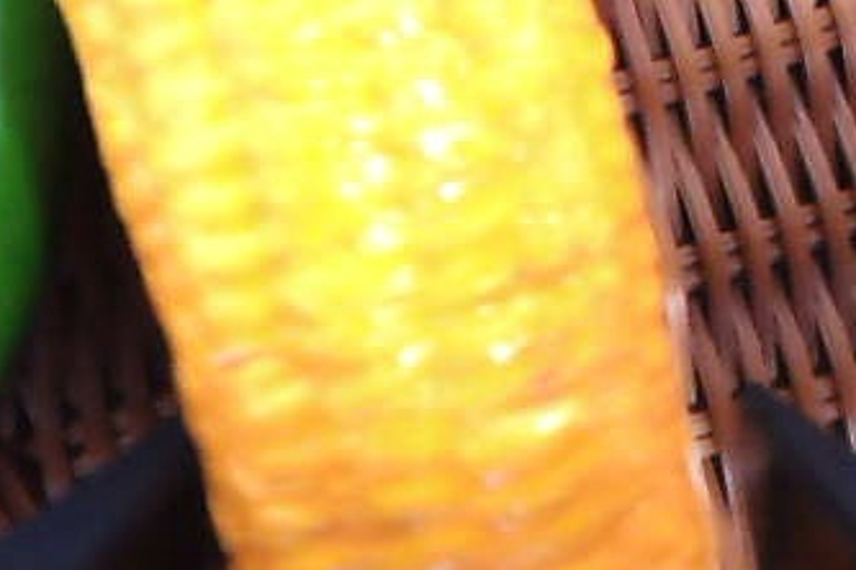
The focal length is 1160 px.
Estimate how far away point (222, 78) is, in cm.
9.5
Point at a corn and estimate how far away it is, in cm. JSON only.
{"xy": [376, 222], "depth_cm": 9.5}
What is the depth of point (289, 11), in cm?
9.4
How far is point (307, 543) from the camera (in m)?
0.098
